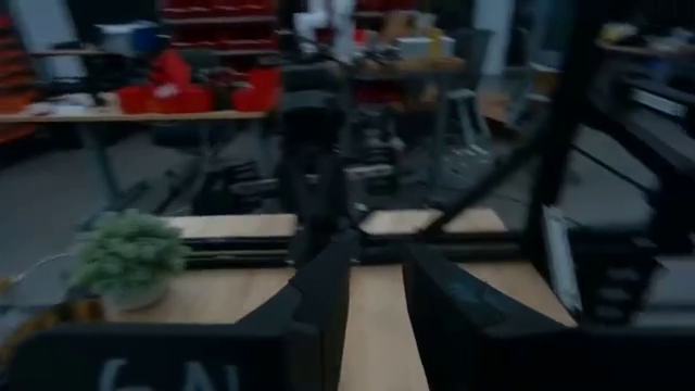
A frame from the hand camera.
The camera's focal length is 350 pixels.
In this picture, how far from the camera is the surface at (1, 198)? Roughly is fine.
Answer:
277 cm.
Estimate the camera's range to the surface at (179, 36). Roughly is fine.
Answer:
349 cm.
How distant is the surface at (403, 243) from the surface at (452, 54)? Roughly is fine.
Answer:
175 cm.
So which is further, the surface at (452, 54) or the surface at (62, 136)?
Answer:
The surface at (62, 136).
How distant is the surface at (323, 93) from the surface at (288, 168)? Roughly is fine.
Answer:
8 cm.
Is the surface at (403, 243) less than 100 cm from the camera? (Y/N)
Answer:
Y.
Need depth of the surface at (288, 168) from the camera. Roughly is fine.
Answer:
35 cm.
